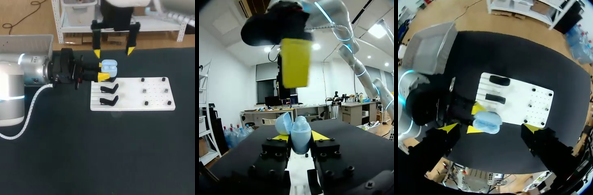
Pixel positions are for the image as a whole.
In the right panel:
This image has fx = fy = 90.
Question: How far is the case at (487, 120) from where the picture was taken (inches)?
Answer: Roughly 5.3 inches.

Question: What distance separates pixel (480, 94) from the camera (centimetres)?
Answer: Roughly 30.2 centimetres.

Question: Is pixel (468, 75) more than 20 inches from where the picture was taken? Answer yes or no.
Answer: No.

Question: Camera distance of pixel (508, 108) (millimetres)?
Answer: Roughly 303 millimetres.

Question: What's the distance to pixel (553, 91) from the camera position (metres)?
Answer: Roughly 0.293 metres.

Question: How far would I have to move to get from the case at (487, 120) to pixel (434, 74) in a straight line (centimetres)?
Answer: Roughly 26.8 centimetres.

